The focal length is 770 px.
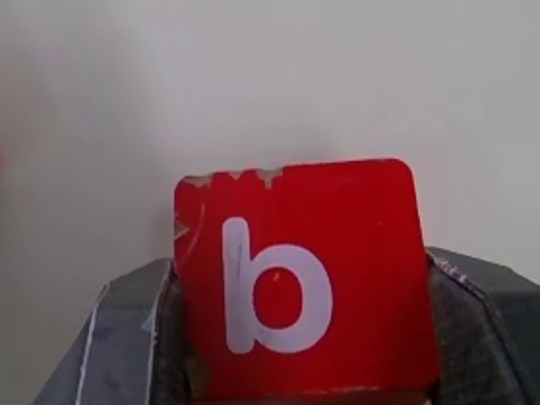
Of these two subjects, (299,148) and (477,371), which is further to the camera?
(299,148)

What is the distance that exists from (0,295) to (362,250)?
0.052m

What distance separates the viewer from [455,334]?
88 millimetres

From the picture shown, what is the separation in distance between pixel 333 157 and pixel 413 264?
23mm

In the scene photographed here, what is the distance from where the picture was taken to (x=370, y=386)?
96 mm

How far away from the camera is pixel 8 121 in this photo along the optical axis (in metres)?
0.121

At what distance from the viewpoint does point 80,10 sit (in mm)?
131

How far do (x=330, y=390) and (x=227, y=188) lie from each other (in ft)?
0.100

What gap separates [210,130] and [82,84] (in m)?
0.023

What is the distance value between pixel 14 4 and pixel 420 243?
0.265ft

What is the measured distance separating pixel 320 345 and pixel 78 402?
38 mm

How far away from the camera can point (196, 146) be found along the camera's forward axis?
118 millimetres

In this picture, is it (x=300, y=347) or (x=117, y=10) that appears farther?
(x=117, y=10)

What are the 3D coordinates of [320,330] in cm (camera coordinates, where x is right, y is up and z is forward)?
(0.6, -1.6, 9.8)

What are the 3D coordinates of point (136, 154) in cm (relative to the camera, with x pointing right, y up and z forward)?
(-2.1, 0.8, 11.8)

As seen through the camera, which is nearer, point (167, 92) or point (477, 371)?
point (477, 371)

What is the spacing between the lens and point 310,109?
0.120m

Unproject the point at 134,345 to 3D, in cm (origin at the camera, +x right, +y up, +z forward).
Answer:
(-1.4, -1.5, 7.6)

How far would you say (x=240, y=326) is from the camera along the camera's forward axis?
0.099 meters

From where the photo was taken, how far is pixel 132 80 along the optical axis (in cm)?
12.5

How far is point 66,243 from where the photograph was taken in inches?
4.37
